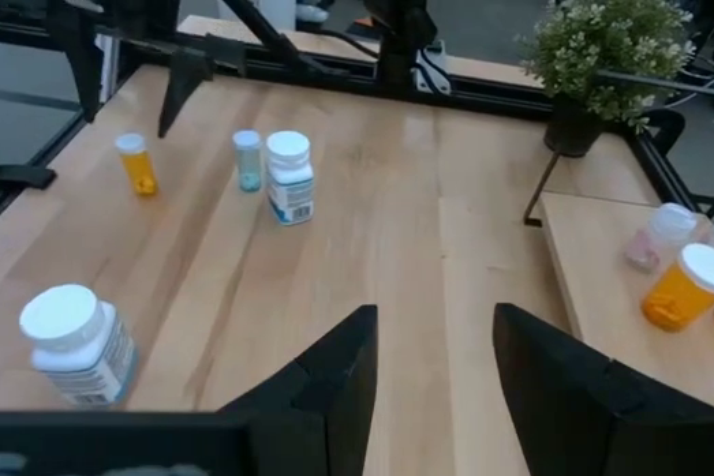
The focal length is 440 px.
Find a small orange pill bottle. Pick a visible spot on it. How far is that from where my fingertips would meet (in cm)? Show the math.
Where the fingertips would meet: at (434, 319), depth ~ 10.9 cm
Small orange pill bottle: at (705, 276), depth ~ 32.1 cm
Ahead = object depth - fingertip depth = 32.1 - 10.9 = 21.2 cm
Right of the fingertips ~ 22.0 cm
Down from the fingertips ~ 0.5 cm
Total distance = sqrt(ahead**2 + right**2 + down**2) = sqrt(21.2**2 + 22.0**2 + 0.5**2) = 30.6 cm
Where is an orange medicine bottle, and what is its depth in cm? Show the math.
Position in the image: (131, 141)
Edge pixels: (127, 134), (147, 194)
Apparent size = sqrt((147 - 127)**2 + (194 - 134)**2) = 63 px
True size ~ 6.1 cm
Depth = focal length * true size / apparent size = 440 * 6.1 / 63 = 42.6 cm
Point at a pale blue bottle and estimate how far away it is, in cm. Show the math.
Position in the image: (246, 138)
Edge pixels: (245, 130), (254, 192)
Apparent size = sqrt((254 - 245)**2 + (192 - 130)**2) = 63 px
True size ~ 6.6 cm
Depth = focal length * true size / apparent size = 440 * 6.6 / 63 = 46.1 cm
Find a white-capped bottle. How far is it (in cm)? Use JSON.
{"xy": [73, 326], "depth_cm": 25.6}
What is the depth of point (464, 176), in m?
0.550
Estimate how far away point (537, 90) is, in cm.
68.9
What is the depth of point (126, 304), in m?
0.362
